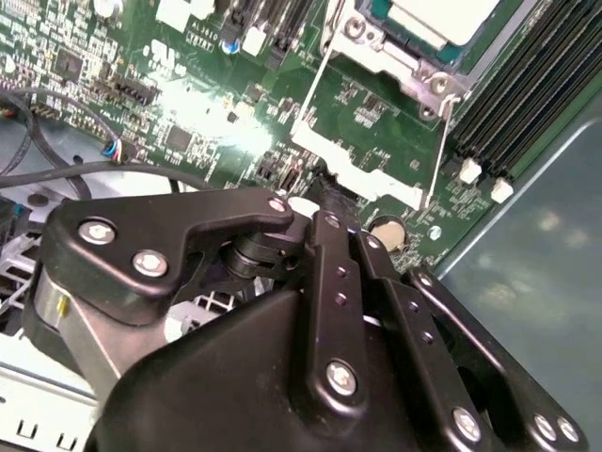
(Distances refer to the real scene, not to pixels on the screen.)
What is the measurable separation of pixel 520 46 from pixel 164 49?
159 millimetres

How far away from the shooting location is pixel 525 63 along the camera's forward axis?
0.545 feet

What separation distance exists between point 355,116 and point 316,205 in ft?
0.20

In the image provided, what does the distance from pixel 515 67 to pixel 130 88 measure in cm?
17.7

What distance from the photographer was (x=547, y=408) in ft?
0.28

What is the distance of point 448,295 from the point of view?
11.7cm

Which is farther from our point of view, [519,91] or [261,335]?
[519,91]

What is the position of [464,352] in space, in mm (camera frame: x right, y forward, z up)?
(45, 102, -35)

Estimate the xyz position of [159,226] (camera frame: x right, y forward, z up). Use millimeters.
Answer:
(-30, 81, -1)

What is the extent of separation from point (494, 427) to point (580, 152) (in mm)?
144

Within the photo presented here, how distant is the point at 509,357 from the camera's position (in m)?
0.10

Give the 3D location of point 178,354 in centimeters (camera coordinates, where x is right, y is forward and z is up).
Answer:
(-2.0, 6.1, -2.1)

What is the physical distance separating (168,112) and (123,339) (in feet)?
0.47

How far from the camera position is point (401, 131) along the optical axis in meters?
0.18

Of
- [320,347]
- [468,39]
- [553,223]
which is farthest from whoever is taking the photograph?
[553,223]

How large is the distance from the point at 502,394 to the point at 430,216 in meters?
0.13

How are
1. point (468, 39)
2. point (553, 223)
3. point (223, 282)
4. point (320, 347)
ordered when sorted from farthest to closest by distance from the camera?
point (553, 223) → point (468, 39) → point (223, 282) → point (320, 347)

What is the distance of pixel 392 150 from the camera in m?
0.19

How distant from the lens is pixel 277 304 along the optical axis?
0.275 ft

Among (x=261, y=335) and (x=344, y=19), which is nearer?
(x=261, y=335)

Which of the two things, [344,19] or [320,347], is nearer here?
[320,347]

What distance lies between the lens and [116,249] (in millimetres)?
69

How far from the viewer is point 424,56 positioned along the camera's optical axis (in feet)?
0.53
